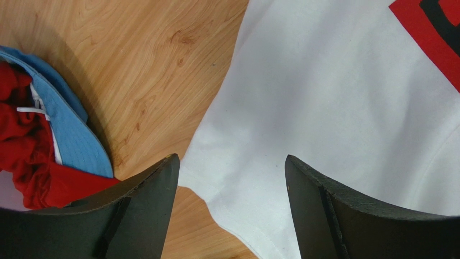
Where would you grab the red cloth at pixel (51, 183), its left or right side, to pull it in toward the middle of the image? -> right
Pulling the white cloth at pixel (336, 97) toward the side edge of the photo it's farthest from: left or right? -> left
